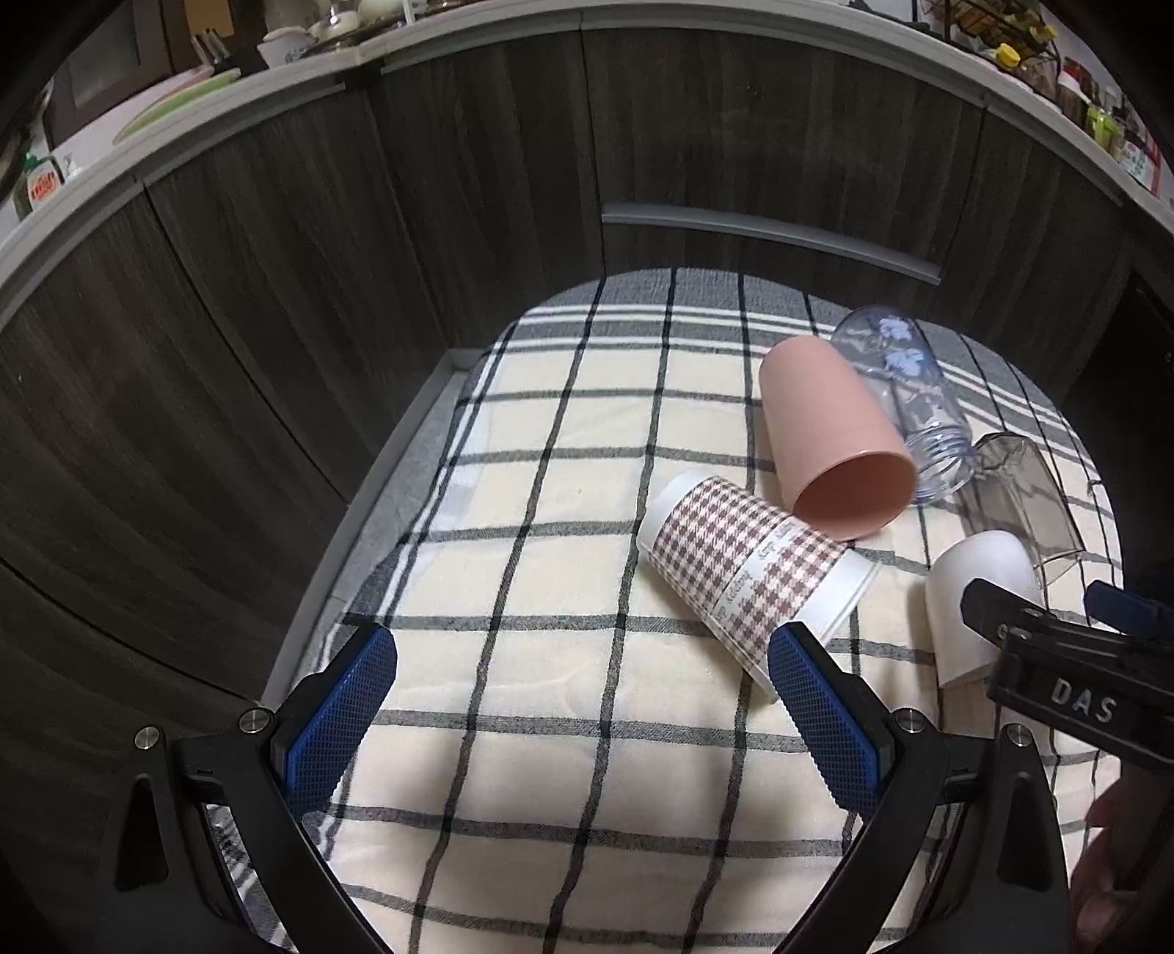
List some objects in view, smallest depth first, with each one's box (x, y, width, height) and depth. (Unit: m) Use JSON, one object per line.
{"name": "checkered paper cup", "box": [638, 470, 241, 232], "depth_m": 0.161}
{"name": "clear glass cup", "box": [831, 305, 144, 198], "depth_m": 0.218}
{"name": "pink plastic cup", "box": [759, 336, 159, 205], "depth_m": 0.221}

